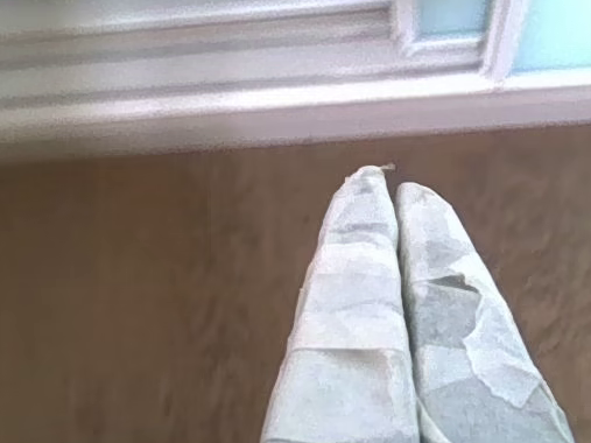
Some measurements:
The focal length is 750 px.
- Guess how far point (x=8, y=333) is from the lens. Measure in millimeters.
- 747 mm or so.
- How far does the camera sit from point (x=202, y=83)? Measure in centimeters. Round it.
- About 71 cm.
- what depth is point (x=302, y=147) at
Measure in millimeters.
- That's 756 mm.
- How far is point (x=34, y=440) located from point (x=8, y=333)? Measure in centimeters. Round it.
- approx 11 cm
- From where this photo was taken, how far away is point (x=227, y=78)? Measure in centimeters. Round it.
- About 71 cm from the camera.
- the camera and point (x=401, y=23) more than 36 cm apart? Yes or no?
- Yes.
